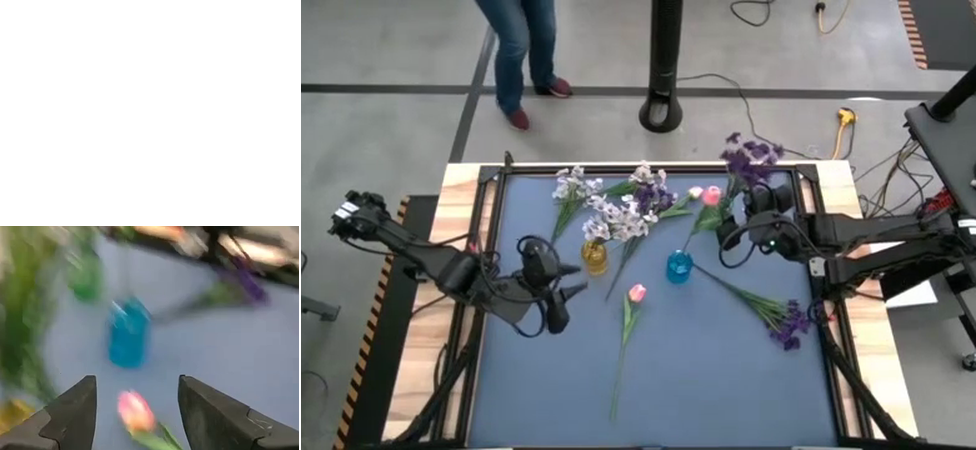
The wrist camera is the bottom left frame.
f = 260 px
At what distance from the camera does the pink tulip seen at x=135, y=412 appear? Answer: It's roughly 12.8in from the lens.
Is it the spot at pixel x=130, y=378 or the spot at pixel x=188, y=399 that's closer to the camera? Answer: The spot at pixel x=188, y=399, I think.
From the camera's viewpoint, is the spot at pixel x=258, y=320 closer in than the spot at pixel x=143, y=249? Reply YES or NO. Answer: YES
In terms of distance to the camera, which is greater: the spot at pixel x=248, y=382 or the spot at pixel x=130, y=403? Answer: It's the spot at pixel x=248, y=382.
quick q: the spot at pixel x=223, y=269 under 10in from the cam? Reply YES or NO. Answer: NO
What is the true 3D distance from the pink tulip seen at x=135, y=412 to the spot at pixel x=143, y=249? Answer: 19.2in
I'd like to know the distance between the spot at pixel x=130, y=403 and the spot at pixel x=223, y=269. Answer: Around 16.8in, point to point.
